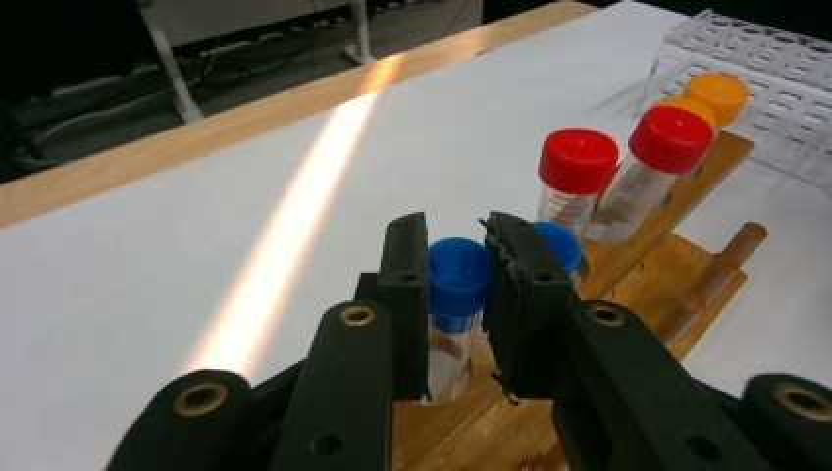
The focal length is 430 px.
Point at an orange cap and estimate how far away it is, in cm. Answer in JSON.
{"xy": [715, 89], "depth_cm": 15.8}
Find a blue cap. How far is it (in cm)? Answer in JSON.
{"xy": [458, 256], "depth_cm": 9.5}
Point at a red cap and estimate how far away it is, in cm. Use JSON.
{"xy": [579, 156], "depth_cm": 11.7}
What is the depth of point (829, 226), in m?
0.283
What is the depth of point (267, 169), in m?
0.330
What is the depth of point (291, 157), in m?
0.341
